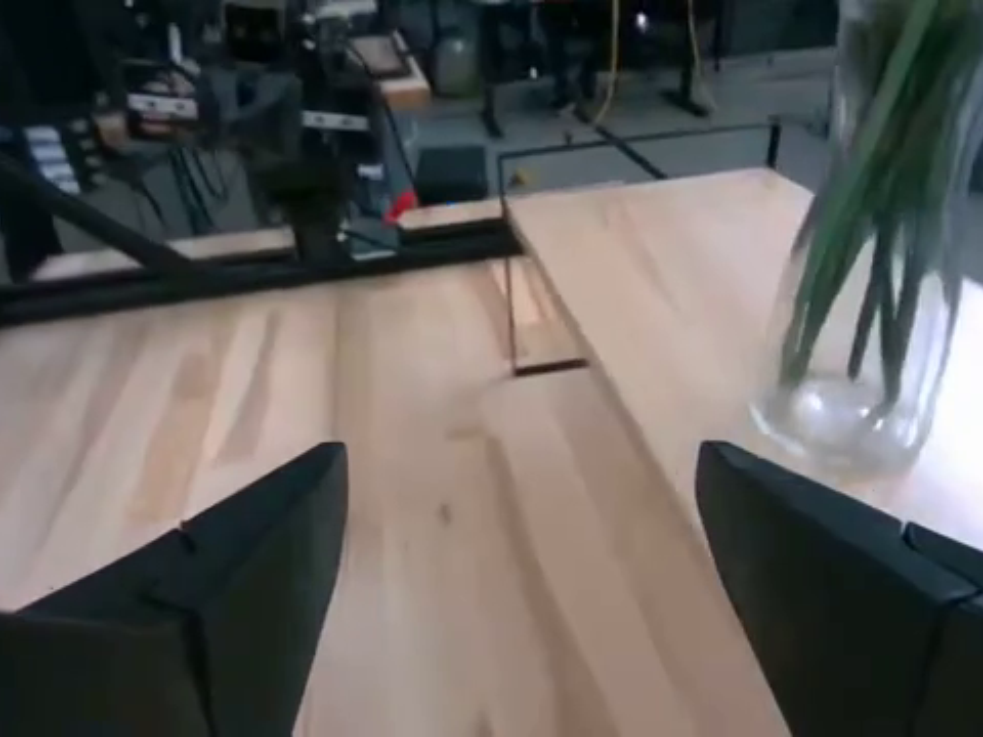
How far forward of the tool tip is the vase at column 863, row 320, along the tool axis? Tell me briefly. Roughly 0.112 m ahead of the tips.
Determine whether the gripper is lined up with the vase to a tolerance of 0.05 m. No.
